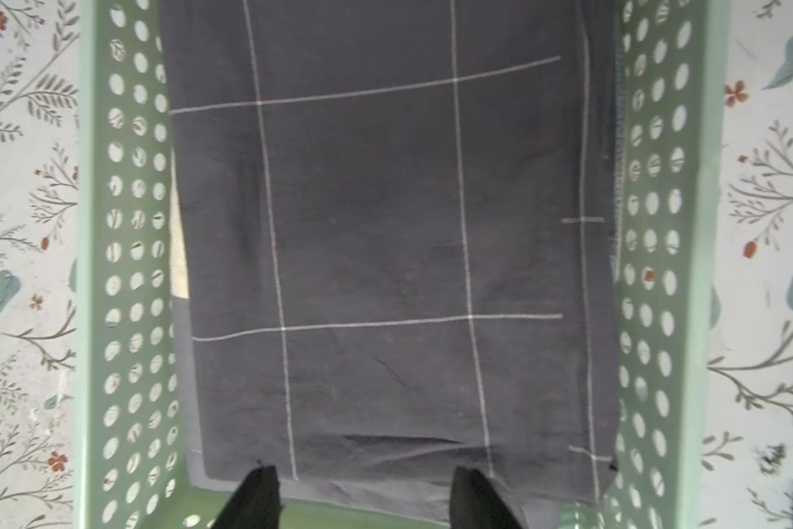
I want to know the distance between the gripper fingertips and the dark checked cloth @ (372,204).
Estimated at 121 millimetres.

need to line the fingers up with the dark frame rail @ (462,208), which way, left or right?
I can't tell, because I don't see any dark frame rail.

